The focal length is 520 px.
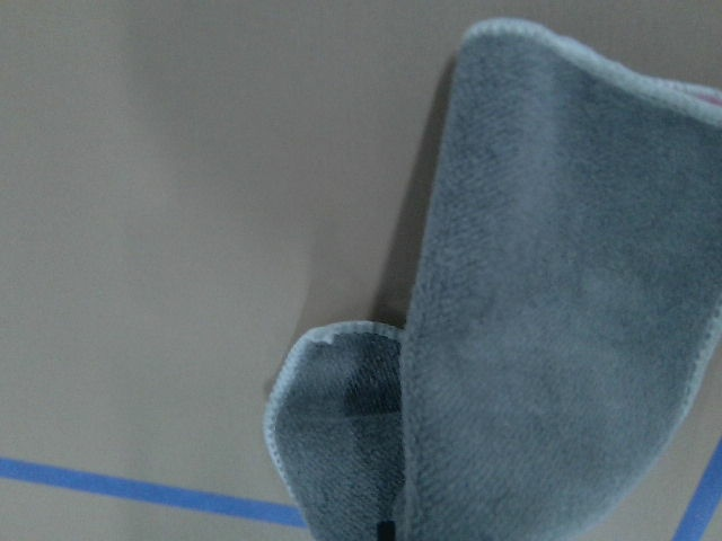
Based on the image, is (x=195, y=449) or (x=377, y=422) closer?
(x=377, y=422)

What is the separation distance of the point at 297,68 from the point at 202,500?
170 millimetres

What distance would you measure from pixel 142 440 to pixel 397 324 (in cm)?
11.2

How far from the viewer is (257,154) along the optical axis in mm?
166

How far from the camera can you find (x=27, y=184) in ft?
0.557

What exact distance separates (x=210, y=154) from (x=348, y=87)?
0.049 metres

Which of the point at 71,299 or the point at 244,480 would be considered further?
the point at 244,480

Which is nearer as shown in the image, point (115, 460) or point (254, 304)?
point (254, 304)

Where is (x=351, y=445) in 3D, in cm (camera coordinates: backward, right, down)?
(-17.7, -0.4, 6.0)

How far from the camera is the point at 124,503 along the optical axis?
0.704 ft

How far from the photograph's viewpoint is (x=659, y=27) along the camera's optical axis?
0.146 m

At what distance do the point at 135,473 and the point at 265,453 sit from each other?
5.5 centimetres

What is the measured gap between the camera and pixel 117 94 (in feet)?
0.529

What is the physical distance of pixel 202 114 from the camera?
0.163 meters

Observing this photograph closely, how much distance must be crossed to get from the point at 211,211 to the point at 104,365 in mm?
75

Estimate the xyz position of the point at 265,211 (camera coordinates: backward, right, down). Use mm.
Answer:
(-171, -32, -19)

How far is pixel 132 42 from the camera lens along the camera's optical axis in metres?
0.156

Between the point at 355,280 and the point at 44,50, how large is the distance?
0.119 m

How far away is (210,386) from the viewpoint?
19.4 centimetres

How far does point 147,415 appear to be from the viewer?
0.200 m

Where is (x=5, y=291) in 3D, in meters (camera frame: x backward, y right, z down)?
(-0.183, -0.126, 0.008)
